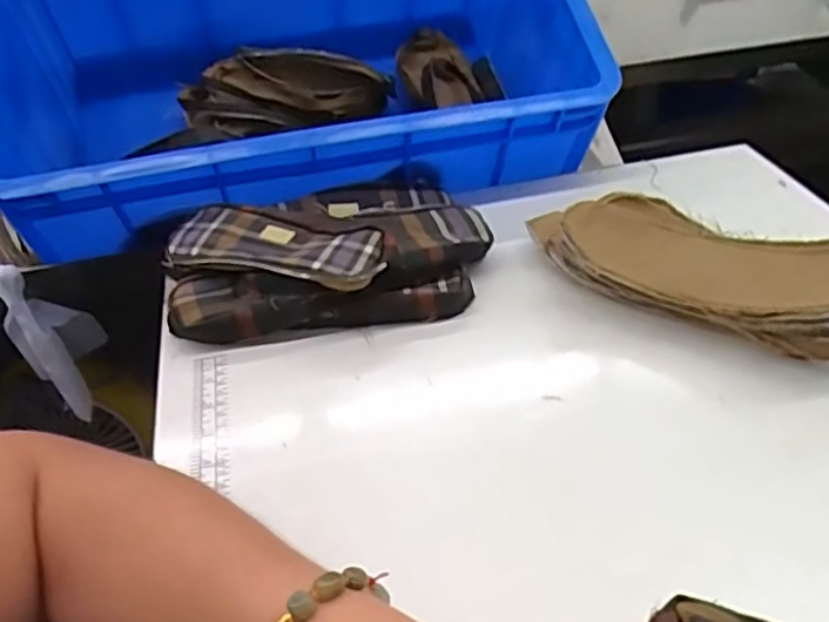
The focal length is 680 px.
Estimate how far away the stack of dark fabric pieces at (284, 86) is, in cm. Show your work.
Edge pixels: (177, 95), (393, 95)
Actual span ≈ 23.8 cm
Span in pixels = 393 − 177 = 216 px
Depth = focal length × actual span / span in pixels = 680 × 23.8 / 216 = 74.9 cm
